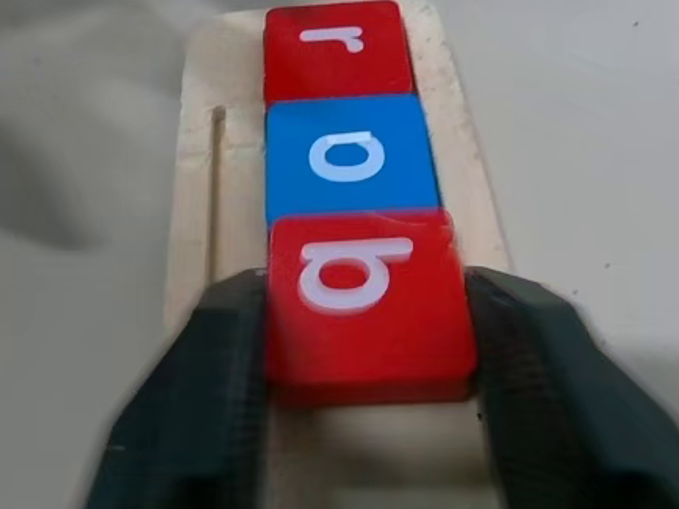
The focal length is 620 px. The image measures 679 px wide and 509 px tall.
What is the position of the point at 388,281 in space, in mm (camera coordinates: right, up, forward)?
(7, -4, 94)

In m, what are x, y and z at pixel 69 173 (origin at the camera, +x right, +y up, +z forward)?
(-0.058, 0.017, 0.129)

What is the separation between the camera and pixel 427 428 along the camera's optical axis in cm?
9.7

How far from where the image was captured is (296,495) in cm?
9.2

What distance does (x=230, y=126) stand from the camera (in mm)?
129

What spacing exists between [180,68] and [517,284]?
0.095 metres

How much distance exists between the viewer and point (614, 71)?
5.41 inches

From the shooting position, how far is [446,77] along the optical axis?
13.4cm

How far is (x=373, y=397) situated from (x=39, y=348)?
0.204 feet

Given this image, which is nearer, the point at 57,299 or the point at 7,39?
the point at 57,299

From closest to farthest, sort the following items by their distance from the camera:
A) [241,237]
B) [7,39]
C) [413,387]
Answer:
[413,387] → [241,237] → [7,39]

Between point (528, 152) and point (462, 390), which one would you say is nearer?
point (462, 390)

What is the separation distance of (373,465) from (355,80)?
7.6 centimetres

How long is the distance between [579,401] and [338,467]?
4.1 cm

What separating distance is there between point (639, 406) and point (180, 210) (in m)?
0.083

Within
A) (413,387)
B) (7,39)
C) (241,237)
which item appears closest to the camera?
(413,387)

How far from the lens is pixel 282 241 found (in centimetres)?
9.9

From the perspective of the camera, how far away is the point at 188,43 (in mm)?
146

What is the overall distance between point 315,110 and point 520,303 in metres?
0.063

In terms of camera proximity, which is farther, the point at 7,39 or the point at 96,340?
the point at 7,39

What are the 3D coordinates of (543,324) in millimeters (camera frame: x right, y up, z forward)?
(24, -8, 75)

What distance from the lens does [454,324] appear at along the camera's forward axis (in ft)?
0.295

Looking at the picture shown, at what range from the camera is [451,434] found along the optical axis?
96mm
